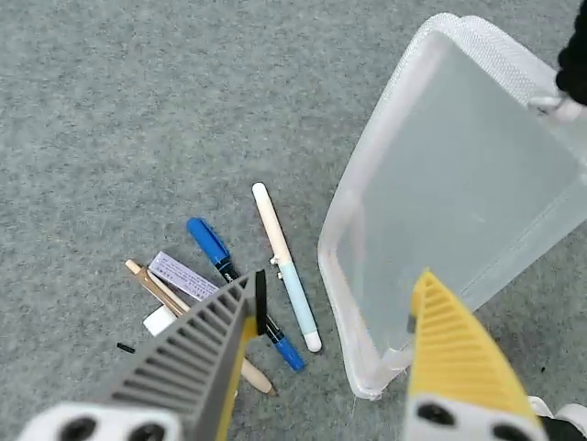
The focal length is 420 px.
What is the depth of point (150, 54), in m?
0.371
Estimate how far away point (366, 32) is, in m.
0.447
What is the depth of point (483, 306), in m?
0.375
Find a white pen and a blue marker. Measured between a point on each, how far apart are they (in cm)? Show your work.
White pen: pixel (282, 257), depth ≈ 33.2 cm
Blue marker: pixel (203, 233), depth ≈ 32.1 cm
Difference across the image ≈ 6.4 cm
Depth difference = 33.2 − 32.1 = 1.1 cm
Total distance = √(difference across the image² + depth difference²) = √(6.4² + 1.1²) = 6.5 cm
